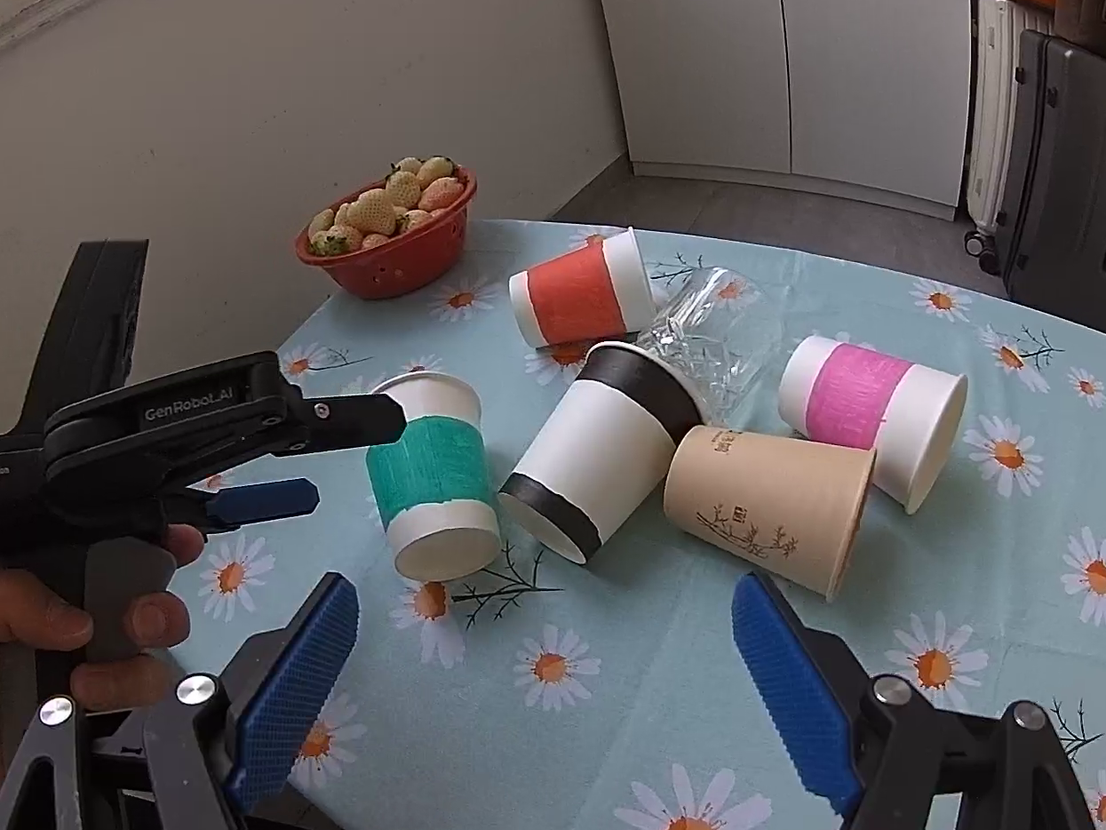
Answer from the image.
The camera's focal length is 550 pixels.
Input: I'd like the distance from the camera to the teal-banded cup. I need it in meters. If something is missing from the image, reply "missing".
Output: 0.252 metres.
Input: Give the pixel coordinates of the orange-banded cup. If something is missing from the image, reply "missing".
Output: [579, 298]
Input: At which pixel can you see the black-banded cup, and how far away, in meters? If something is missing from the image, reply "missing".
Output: [601, 453], 0.243 metres
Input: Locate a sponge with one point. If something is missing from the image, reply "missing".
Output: missing
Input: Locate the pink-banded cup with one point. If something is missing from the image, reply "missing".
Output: [868, 409]
